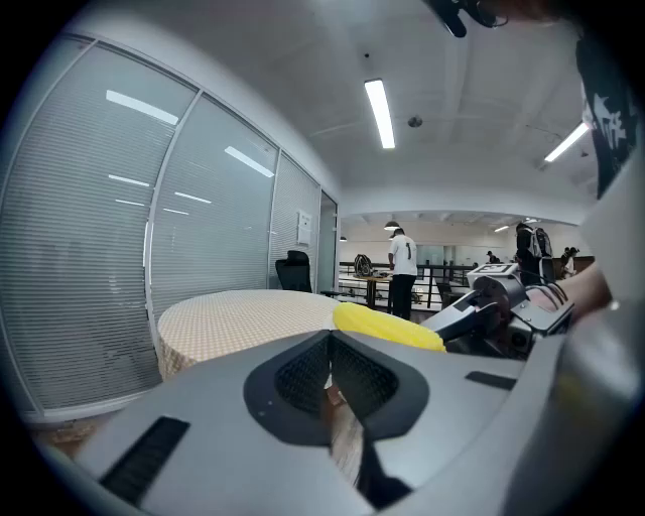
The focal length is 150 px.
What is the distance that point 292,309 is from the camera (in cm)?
79.0

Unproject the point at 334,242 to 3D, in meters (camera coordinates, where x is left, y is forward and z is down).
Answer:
(-0.215, 3.181, -0.319)

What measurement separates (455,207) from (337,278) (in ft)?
9.109

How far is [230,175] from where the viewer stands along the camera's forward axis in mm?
1057

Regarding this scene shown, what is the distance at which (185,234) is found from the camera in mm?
810

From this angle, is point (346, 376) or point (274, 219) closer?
point (346, 376)

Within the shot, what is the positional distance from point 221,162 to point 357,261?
2.285m

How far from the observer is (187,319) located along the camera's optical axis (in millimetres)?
491

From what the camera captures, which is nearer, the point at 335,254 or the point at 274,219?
the point at 274,219

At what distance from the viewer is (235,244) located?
1178 mm

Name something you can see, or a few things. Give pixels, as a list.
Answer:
- corn (388, 328)

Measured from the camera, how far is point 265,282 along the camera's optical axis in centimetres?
150.8

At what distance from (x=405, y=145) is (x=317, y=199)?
6.206 ft

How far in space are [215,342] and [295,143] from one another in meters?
2.271

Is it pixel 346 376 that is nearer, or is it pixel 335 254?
pixel 346 376

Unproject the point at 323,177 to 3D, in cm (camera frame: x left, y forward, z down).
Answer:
(1.5, 245.7, -138.0)

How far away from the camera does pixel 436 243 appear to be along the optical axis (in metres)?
3.861

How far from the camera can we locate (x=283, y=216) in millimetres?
1697
